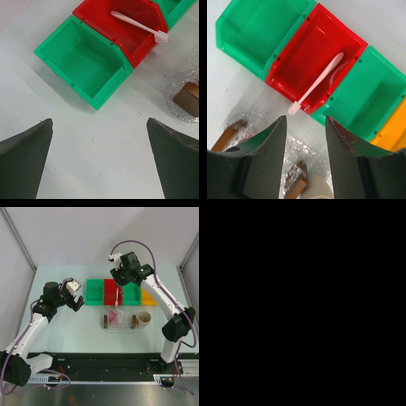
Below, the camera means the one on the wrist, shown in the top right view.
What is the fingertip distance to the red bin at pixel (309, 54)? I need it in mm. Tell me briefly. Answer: It measures 259 millimeters.
